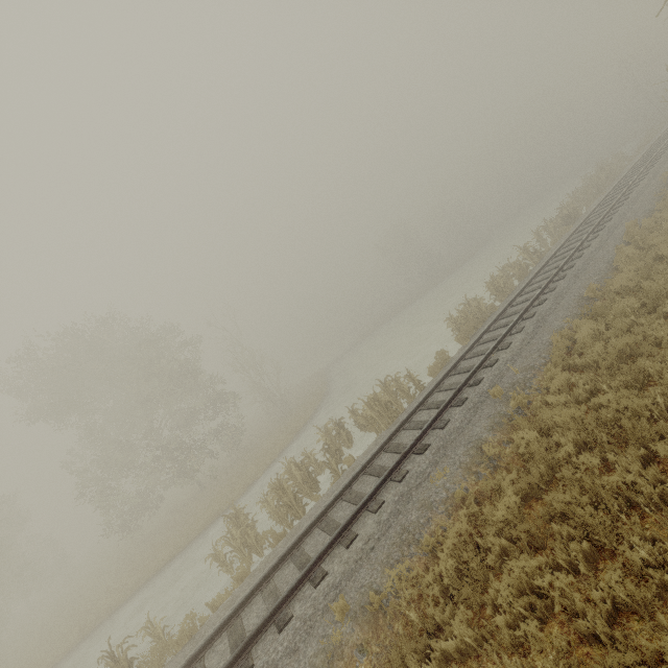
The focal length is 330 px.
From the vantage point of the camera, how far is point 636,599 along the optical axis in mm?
3912

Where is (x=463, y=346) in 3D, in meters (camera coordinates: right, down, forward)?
(6.06, 0.56, 15.57)

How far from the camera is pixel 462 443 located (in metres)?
8.44

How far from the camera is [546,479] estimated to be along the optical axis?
249 inches

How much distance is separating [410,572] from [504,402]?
4.96m

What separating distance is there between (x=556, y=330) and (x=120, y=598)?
24.3 metres

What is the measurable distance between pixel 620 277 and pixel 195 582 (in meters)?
19.6

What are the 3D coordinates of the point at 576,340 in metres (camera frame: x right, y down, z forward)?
(7.04, 0.20, 9.70)

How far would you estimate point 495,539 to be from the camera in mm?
5609

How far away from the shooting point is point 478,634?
4.70 meters

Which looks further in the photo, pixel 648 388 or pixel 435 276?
pixel 435 276

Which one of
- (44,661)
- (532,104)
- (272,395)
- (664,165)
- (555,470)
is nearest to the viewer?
(555,470)

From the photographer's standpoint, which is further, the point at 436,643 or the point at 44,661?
the point at 44,661

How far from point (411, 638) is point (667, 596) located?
3.62 metres

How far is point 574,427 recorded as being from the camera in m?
6.65

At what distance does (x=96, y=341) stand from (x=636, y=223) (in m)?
33.3

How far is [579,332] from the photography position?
30.1 feet

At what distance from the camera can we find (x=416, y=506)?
7461 millimetres

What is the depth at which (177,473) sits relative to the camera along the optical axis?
23.4 m

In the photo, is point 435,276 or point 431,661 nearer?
point 431,661

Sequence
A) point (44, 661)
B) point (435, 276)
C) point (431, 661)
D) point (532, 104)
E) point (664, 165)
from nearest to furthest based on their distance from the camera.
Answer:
point (431, 661)
point (44, 661)
point (664, 165)
point (435, 276)
point (532, 104)
